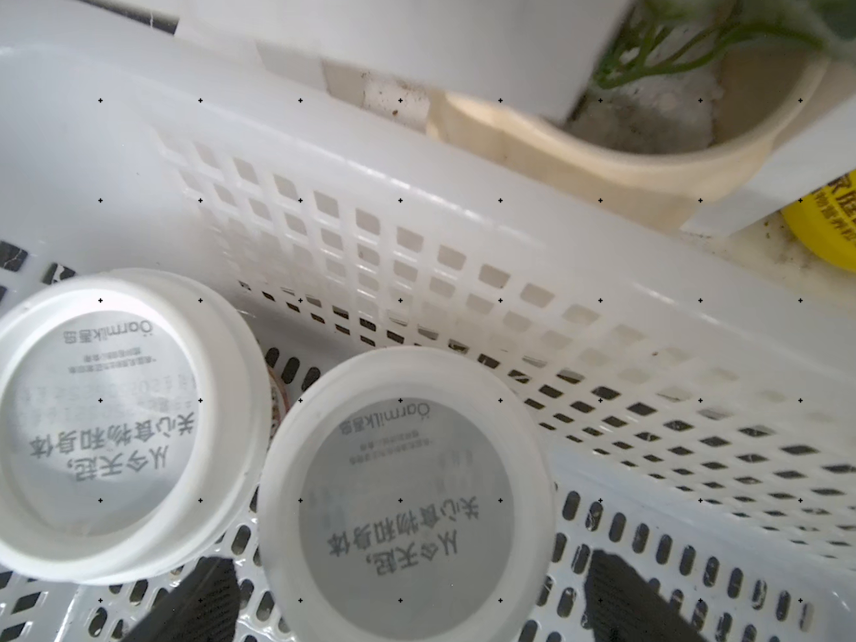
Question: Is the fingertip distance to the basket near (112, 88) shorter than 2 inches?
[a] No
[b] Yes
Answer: a

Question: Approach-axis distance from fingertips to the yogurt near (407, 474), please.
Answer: 0.7 inches

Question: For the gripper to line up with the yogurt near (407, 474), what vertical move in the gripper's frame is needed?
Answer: up 0.5 inches

